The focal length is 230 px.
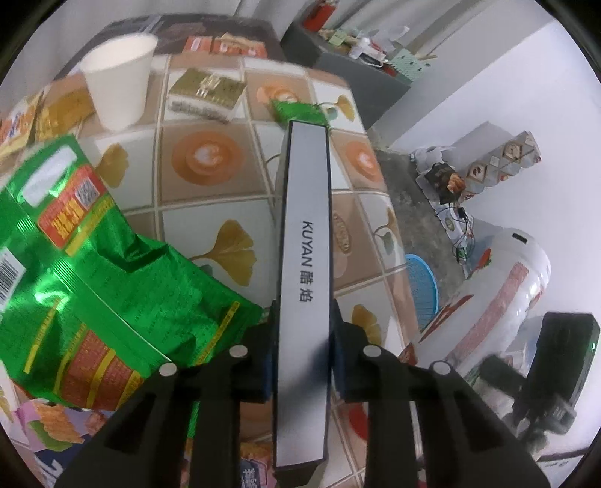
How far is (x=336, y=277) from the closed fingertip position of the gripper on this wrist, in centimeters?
8.5

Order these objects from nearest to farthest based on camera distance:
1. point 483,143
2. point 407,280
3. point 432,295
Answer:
point 407,280, point 432,295, point 483,143

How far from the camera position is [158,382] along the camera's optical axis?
6.2 cm

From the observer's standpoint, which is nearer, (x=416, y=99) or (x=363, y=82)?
(x=363, y=82)

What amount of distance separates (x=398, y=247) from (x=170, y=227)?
24.0cm

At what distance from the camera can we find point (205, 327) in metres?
0.141

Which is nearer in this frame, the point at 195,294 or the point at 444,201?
the point at 195,294

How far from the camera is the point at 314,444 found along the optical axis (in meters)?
0.080

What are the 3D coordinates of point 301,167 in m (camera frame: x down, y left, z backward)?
(-0.045, 0.000, -0.116)

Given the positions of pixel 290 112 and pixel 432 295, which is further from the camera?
pixel 432 295

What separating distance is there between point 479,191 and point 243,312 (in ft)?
5.094

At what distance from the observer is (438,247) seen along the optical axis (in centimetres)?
114.7

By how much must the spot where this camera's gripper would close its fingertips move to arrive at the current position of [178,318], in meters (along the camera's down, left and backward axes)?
(0.009, 0.081, -0.005)

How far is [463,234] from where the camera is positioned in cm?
116.4

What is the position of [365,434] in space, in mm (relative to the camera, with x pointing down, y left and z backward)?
(179, -64, -170)

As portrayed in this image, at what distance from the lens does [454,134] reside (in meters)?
1.120

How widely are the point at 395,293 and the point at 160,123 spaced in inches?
11.98

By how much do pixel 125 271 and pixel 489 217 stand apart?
1.735 metres

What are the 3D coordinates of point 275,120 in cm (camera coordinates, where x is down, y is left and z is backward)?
(-15.3, 2.8, -23.2)

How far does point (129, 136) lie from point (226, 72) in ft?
0.485

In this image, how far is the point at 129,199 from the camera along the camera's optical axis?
0.144m

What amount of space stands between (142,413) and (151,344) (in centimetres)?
9.0

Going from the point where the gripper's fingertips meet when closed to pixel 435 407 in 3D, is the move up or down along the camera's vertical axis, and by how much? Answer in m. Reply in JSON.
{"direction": "down", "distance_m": 0.020}

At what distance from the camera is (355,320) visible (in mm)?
203

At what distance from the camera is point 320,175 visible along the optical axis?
119 mm

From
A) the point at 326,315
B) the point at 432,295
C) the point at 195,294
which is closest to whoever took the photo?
the point at 326,315

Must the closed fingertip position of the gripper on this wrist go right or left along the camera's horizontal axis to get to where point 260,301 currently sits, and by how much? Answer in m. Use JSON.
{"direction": "left", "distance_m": 0.030}
